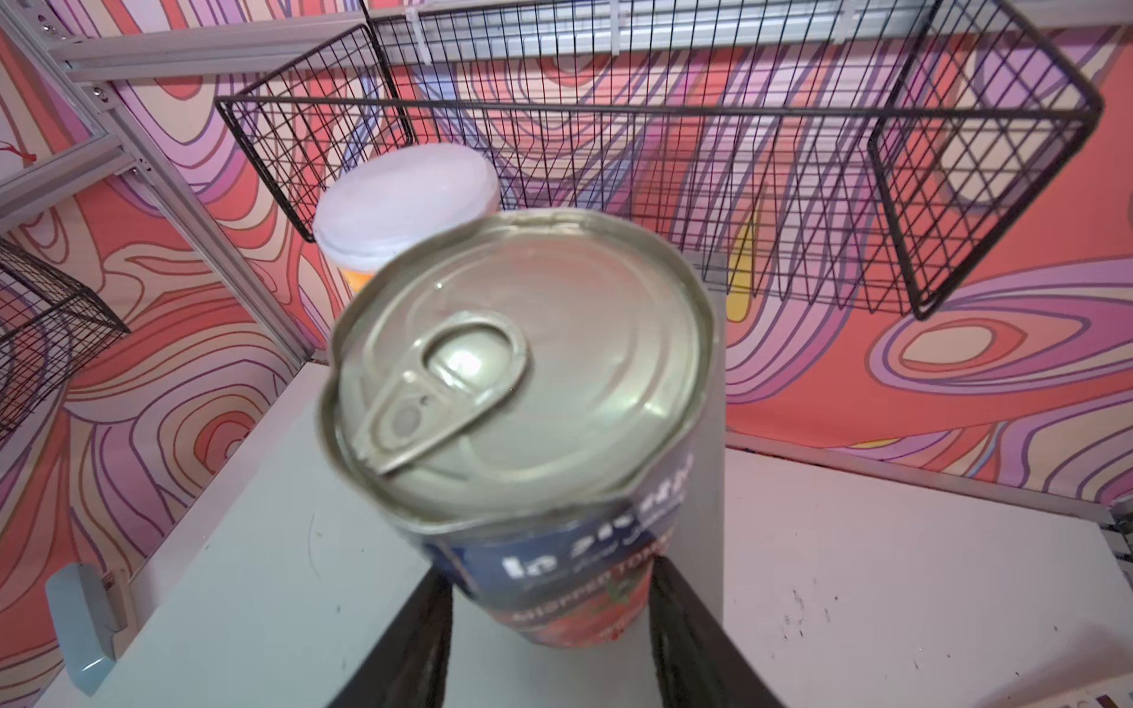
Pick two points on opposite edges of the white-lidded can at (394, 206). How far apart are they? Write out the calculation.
True size: about 7.5 cm
Endpoints: (321, 250), (483, 155)
Size in pixels = sqrt((483 - 321)^2 + (250 - 155)^2) = 188 px
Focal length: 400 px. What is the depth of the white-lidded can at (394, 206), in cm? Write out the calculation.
Distance = focal length * true size / size in pixels = 400 * 7.5 / 188 = 16.0 cm
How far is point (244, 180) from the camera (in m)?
0.53
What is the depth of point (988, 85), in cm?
25.6
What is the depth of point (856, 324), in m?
0.41
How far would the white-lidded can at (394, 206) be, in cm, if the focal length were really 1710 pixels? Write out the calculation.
Distance = focal length * true size / size in pixels = 1710 * 7.5 / 188 = 68.2 cm
